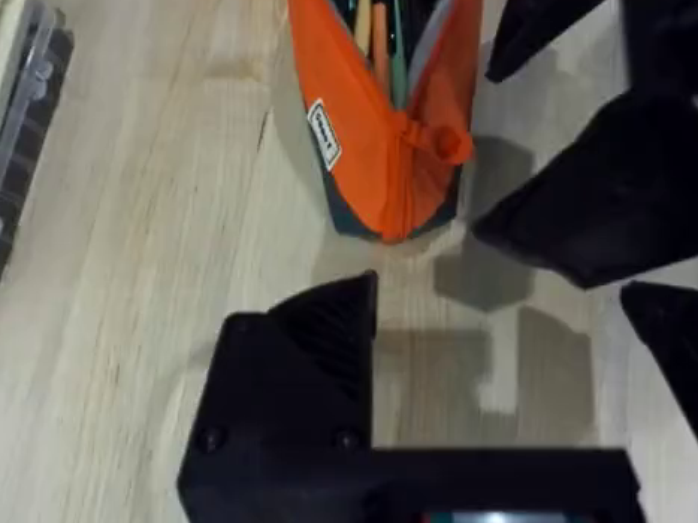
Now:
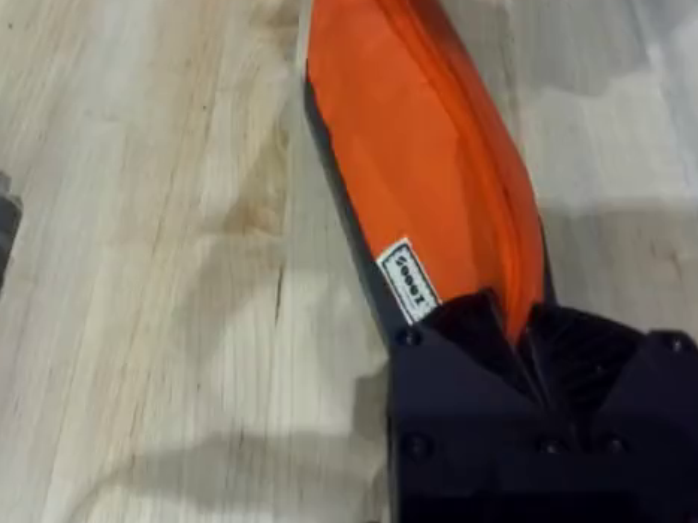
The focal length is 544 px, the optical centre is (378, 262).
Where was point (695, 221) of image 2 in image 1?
hidden
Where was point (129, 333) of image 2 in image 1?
[149, 145]
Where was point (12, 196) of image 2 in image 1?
[67, 30]
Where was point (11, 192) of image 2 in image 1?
[66, 26]
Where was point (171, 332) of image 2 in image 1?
[179, 148]
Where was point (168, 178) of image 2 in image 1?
[186, 30]
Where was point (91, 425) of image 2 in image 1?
[119, 205]
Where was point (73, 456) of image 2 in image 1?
[106, 224]
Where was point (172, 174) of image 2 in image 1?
[189, 26]
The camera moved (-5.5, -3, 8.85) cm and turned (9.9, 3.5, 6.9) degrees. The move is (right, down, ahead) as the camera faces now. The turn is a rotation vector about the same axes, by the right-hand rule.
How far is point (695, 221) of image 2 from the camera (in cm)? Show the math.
Same point in image 1: hidden, so can't triangulate
Depth by eye ≈ 30.3 cm
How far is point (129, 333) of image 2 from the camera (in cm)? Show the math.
Same point in image 1: (149, 145)
Lens distortion: small
Without the rotation = (149, 145) rotated by (-9.9, -3.5, -6.9) degrees = (106, 269)
Parallax in y = 269 − 333 = -64 px
Pixels from centre = 269 − 262 = 7 px
Depth = (focal length × move down − pixels from centre × move ahead) ÷ parallax = (544 × (-3) − 7 × 8.85) ÷ (-64) = (-1632 − 61.95) ÷ (-64) = -1693.95 ÷ (-64) = 26.5 cm
